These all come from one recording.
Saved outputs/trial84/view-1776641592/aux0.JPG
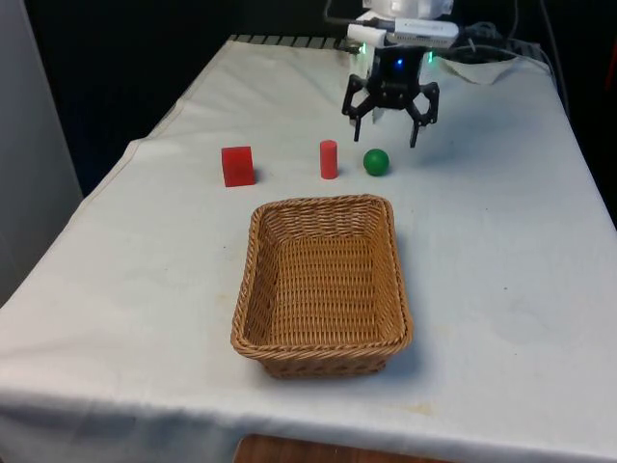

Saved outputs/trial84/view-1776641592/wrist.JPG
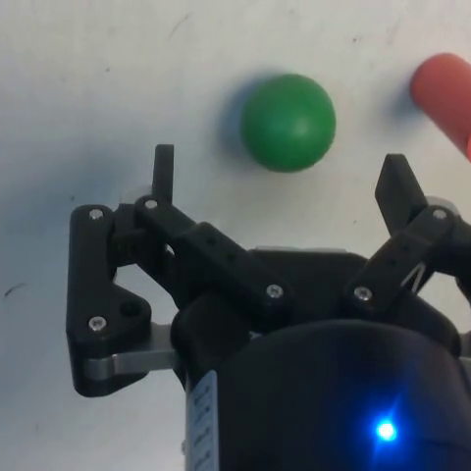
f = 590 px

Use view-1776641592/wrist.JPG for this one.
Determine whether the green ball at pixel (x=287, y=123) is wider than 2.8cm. yes
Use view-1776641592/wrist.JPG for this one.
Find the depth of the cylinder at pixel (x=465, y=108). 25.5cm
